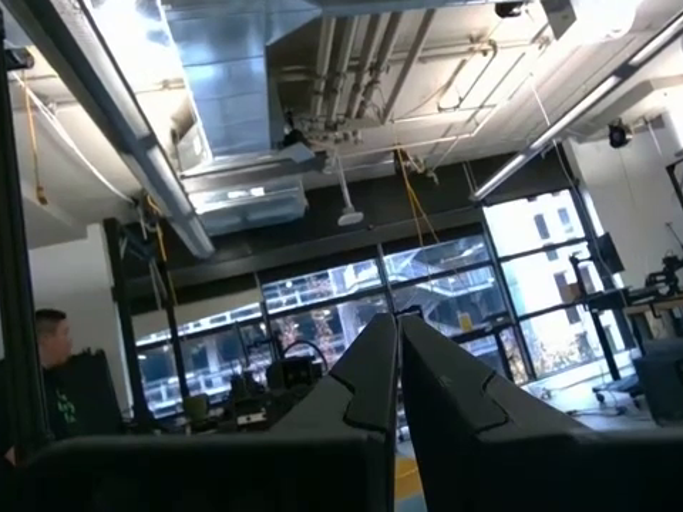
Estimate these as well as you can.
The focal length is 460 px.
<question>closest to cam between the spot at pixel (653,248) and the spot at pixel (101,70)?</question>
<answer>the spot at pixel (101,70)</answer>
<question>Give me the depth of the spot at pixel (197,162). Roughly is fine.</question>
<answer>3.8 m</answer>
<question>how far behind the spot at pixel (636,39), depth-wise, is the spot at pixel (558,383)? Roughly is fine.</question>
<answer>1.2 m</answer>
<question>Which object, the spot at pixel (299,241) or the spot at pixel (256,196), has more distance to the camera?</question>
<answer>the spot at pixel (299,241)</answer>
